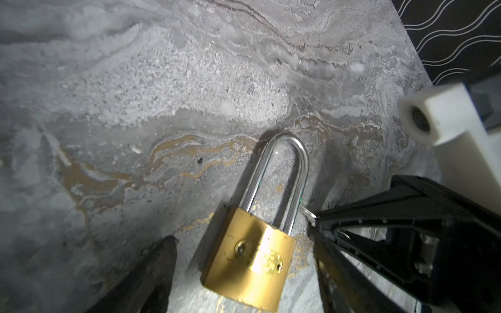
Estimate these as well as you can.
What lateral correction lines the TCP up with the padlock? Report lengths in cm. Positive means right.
0.2
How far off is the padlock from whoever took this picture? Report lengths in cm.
11.1
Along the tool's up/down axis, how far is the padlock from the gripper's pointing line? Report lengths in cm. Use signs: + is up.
-2.7
